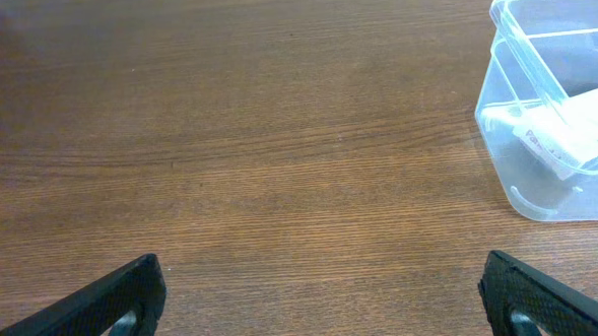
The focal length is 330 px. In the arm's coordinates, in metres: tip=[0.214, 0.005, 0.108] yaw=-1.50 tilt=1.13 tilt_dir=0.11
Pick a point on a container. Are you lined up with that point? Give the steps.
Container: pixel (565, 131)
Where the gripper would land, going straight down: below the image
Gap right in the image ≈ 0.117 m
Gap up in the image ≈ 0.079 m
Image right, in the arm's axes = (cos(yaw), sin(yaw)) = (cos(-1.50), sin(-1.50)) = (0.071, -0.997)
Image up, in the arm's axes = (-sin(yaw), cos(yaw)) = (0.997, 0.071)
Move = gap right · image right + gap up · image up = 0.117 · (0.071, -0.997) + 0.079 · (0.997, 0.071) = (0.087, -0.111) m
Target = tip + move = (0.214, 0.005) + (0.087, -0.111) = (0.301, -0.106) m
Length of the move = √(0.087² + (-0.111)²) = 0.141 m
Lined up (within 0.02 m)? 0.141 ≥ 0.02, so no
